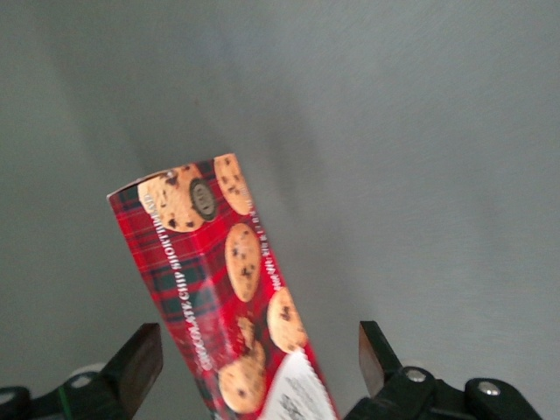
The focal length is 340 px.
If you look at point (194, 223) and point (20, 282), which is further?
point (20, 282)

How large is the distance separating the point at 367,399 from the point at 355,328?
0.19 metres

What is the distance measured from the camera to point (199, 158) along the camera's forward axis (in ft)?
0.83

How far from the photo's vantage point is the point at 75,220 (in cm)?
28.3

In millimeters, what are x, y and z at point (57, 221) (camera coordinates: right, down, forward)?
(-191, 6, 285)

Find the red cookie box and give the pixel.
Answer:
[224, 281]

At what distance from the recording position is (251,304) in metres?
0.22

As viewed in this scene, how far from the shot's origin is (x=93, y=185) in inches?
10.75

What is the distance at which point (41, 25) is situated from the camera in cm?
25.2

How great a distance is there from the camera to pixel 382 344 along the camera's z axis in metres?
0.12

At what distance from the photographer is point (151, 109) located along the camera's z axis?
9.93 inches

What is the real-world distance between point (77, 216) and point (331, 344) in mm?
233

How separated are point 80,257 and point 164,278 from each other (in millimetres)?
155

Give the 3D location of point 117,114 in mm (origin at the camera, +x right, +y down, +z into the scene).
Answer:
(-125, -76, 257)

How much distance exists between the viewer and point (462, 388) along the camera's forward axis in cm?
24.9

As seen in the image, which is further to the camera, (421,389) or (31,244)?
(31,244)

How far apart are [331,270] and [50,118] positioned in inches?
9.83

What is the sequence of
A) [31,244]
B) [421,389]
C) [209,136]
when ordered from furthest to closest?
[31,244], [209,136], [421,389]
